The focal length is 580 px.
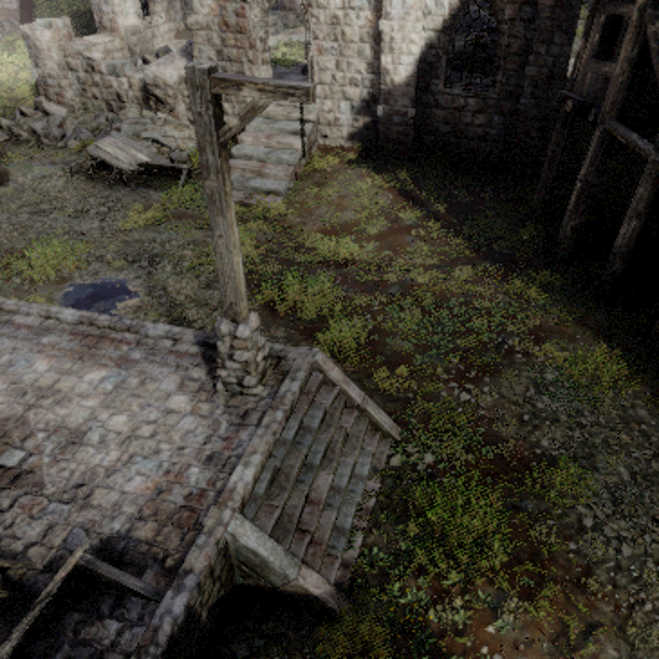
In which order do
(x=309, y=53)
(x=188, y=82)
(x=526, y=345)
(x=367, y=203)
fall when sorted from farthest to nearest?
(x=309, y=53), (x=367, y=203), (x=526, y=345), (x=188, y=82)

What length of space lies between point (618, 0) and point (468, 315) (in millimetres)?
8322

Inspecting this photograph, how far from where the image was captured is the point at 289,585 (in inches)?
305

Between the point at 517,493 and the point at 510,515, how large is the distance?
1.65 feet

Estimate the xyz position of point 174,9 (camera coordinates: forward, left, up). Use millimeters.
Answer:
(32410, 7846, 16396)

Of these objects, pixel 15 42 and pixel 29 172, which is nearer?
pixel 29 172

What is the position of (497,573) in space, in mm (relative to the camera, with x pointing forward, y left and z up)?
(8378, -2589, -3749)

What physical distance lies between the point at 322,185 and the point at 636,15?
1095 centimetres

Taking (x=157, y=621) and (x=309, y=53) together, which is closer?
(x=157, y=621)

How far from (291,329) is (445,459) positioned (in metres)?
5.21

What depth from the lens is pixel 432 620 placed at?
7.84 meters

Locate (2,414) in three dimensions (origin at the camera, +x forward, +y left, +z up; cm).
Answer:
(941, 504, -137)

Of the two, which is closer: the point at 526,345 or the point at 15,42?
the point at 526,345

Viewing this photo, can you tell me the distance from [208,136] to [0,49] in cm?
3077

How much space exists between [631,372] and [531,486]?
4454 mm

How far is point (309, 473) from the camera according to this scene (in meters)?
8.96

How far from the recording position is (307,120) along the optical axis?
22.4m

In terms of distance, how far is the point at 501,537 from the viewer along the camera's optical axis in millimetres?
8749

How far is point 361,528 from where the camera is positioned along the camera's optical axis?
9.14m

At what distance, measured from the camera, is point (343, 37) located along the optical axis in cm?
2120

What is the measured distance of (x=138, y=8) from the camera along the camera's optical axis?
96.8ft

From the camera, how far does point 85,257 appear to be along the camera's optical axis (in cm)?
1680

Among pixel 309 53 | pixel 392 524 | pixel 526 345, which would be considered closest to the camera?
pixel 392 524
